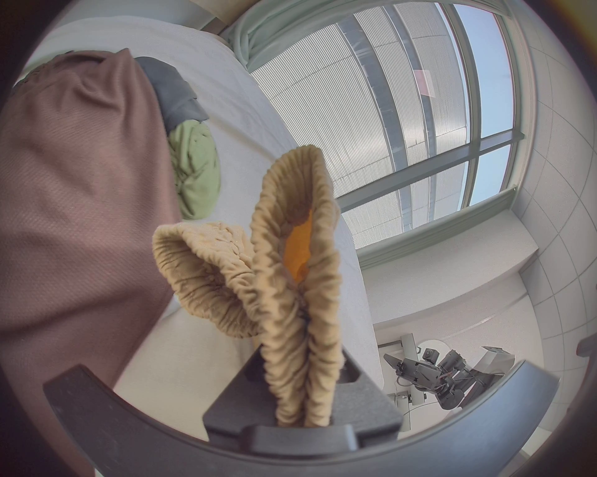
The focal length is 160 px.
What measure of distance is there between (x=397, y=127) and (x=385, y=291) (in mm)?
1845

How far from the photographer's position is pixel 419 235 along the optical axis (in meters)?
1.66

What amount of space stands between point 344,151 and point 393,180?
560mm

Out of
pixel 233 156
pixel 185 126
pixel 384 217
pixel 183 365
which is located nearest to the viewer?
pixel 183 365

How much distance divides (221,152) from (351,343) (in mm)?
659

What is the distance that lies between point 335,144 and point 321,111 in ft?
0.90

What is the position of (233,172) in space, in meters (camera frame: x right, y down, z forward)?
(-0.118, -0.122, 0.270)

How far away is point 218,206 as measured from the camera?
0.717 ft

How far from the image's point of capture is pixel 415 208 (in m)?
1.52

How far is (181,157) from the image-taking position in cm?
14.1

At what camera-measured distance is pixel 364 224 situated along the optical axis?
5.605 feet

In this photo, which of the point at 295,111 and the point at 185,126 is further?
the point at 295,111

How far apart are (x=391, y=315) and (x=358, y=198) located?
4.882 ft

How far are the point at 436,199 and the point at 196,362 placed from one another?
216.2 centimetres

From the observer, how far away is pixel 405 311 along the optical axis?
164.6 cm

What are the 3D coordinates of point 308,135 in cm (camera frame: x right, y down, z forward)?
(7.9, -75.3, 105.4)

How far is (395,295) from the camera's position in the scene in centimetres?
179.9

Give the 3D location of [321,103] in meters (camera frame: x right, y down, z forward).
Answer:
(0.157, -0.898, 0.870)

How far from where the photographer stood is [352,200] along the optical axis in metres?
1.47

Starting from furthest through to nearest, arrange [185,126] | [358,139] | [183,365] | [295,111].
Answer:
[358,139] → [295,111] → [185,126] → [183,365]

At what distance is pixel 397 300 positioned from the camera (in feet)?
5.76

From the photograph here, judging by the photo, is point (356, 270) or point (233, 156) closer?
point (233, 156)

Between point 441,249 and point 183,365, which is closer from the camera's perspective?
point 183,365
